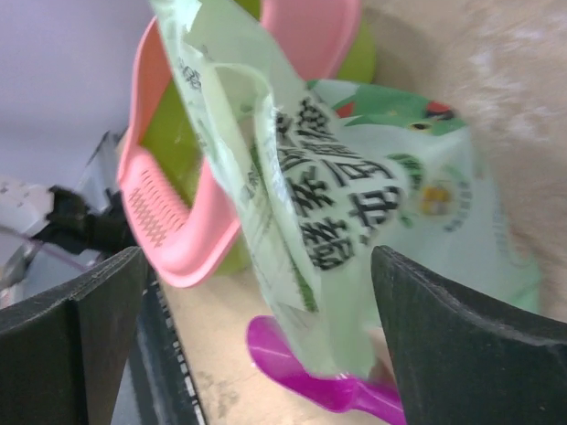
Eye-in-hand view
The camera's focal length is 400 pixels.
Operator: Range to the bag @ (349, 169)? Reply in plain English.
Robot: Depth: 0.182 m.
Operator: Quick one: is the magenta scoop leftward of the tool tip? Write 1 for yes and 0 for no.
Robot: 0
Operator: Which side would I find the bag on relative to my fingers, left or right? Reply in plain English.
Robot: It's right for the bag.
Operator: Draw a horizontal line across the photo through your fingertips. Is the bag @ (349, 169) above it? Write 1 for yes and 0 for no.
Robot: 1.
